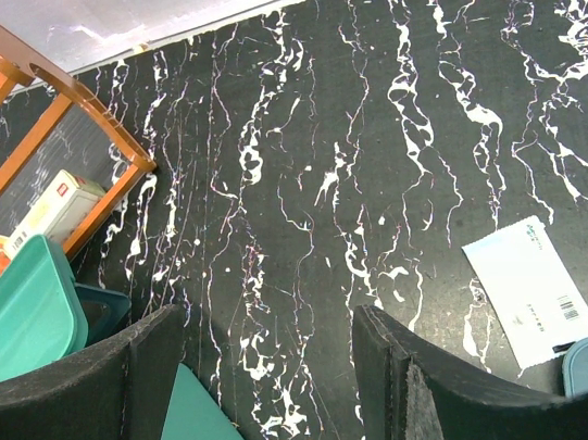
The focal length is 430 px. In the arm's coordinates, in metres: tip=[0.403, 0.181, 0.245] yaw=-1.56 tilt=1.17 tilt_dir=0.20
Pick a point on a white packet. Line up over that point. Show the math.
White packet: pixel (534, 288)
Going straight down, the gripper lands at: (385, 346)
Offset right in the picture: about 0.113 m
Offset up in the picture: about 0.039 m
Picture right, in the arm's axes = (cos(yaw), sin(yaw)) = (cos(-1.56), sin(-1.56)) = (0.011, -1.000)
Picture up, in the arm's axes = (-sin(yaw), cos(yaw)) = (1.000, 0.011)
Move = offset right * picture right + offset up * picture up = 0.113 * (0.011, -1.000) + 0.039 * (1.000, 0.011) = (0.040, -0.113) m
Target = tip + move = (0.403, 0.181) + (0.040, -0.113) = (0.443, 0.068) m
Length of the move = sqrt(0.040^2 + (-0.113)^2) = 0.120 m
Lined up before the move (within 0.02 m)? 0.120 >= 0.02, so no
